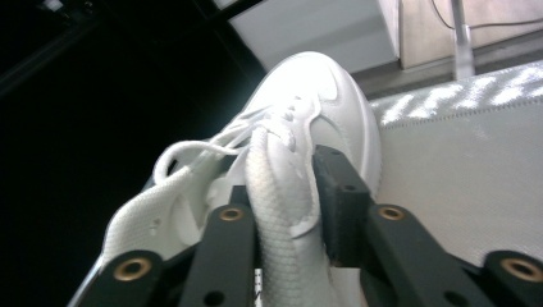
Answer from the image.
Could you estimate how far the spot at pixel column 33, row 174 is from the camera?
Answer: 860mm
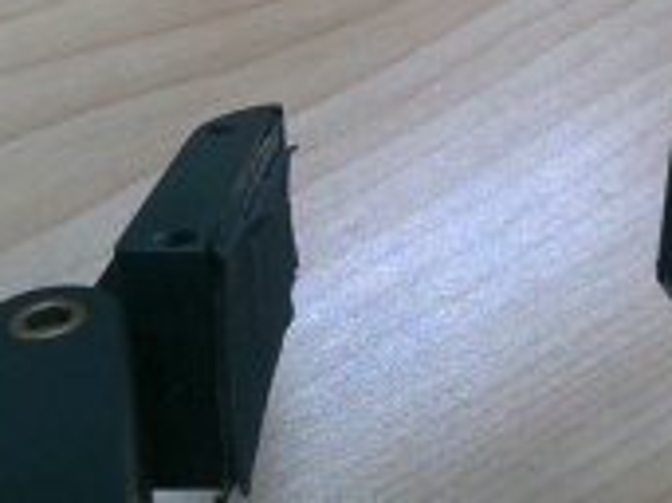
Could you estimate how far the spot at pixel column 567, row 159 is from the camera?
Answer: 157mm
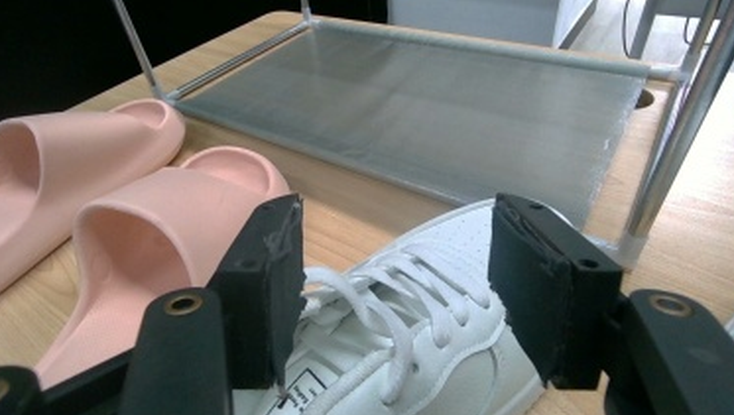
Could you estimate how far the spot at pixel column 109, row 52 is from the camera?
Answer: 1045mm
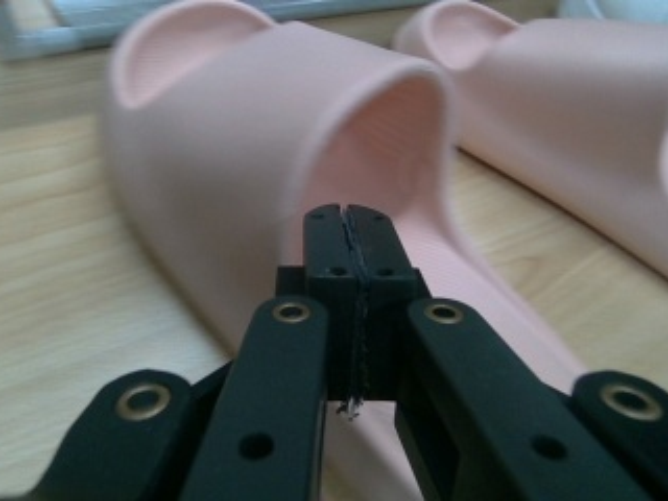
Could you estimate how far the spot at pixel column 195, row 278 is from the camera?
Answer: 147mm
